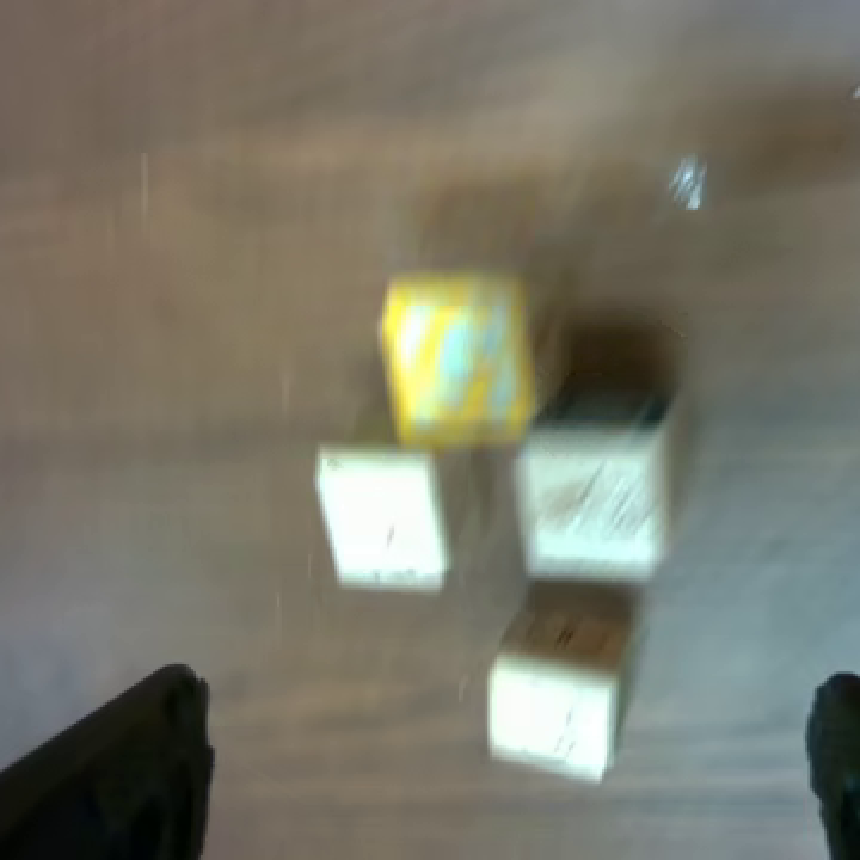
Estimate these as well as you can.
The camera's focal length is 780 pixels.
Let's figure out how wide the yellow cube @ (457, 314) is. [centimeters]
Something like 3.2 cm.
